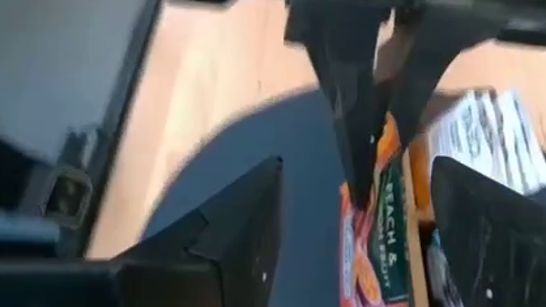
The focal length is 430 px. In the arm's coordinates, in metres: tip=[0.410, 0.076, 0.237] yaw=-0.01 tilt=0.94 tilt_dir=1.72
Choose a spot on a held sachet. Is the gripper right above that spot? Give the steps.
Held sachet: pixel (379, 226)
Going straight down, the gripper lands at: (375, 244)
Offset right in the picture ≈ 0.002 m
Offset up in the picture ≈ 0.007 m
Picture right, in the arm's axes = (cos(yaw), sin(yaw)) = (cos(-0.01), sin(-0.01)) = (1.000, -0.010)
Picture up, in the arm's axes = (-sin(yaw), cos(yaw)) = (0.010, 1.000)
Move = offset right * picture right + offset up * picture up = 0.002 * (1.000, -0.010) + 0.007 * (0.010, 1.000) = (0.002, 0.007) m
Goal = tip + move = (0.410, 0.076) + (0.002, 0.007) = (0.412, 0.083) m
Length of the move = sqrt(0.002^2 + 0.007^2) = 0.007 m
Lined up (within 0.02 m)? 0.007 < 0.02, so yes
